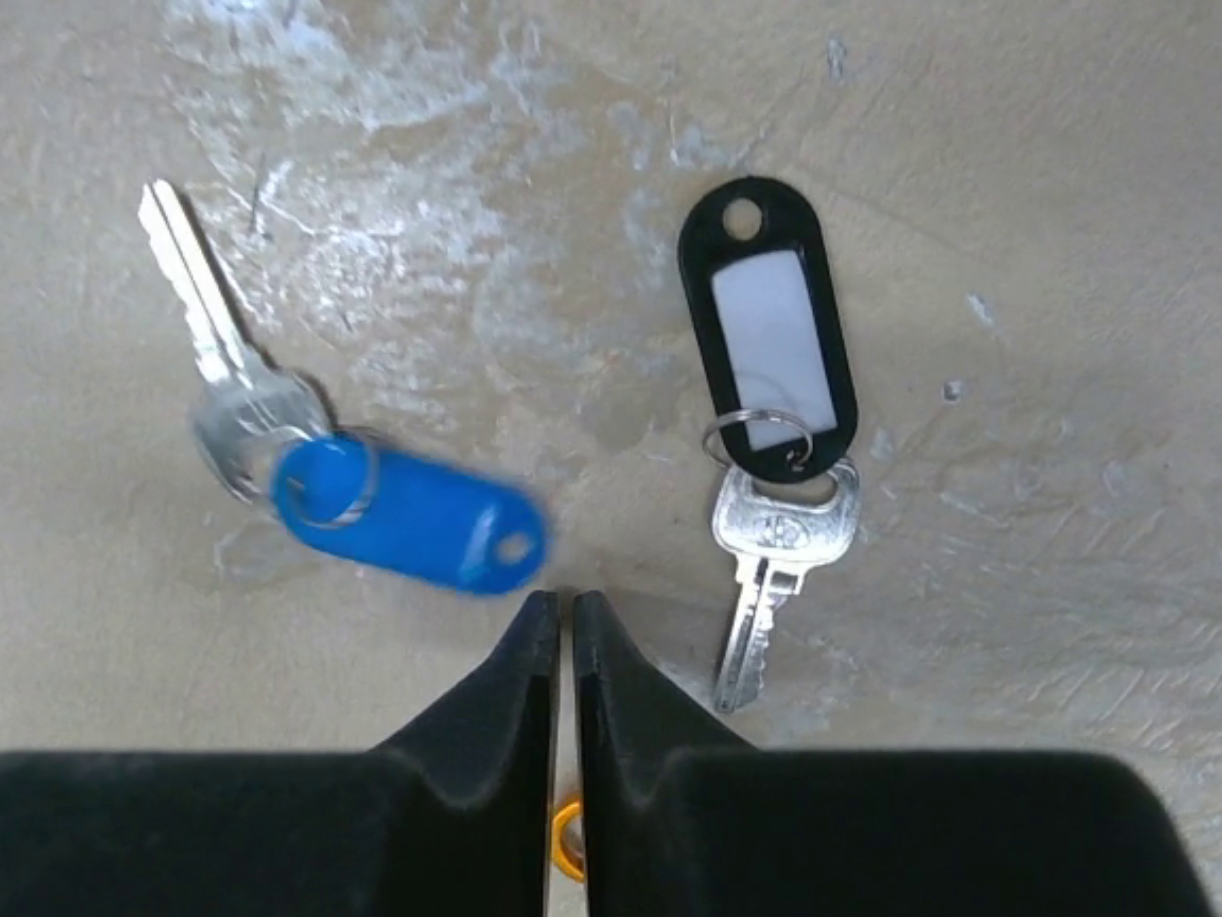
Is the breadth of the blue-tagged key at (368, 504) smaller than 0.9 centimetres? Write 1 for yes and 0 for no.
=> 0
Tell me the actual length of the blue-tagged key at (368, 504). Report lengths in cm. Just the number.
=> 4.8
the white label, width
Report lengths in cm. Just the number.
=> 1.4
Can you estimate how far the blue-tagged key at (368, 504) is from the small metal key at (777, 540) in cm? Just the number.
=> 7.1
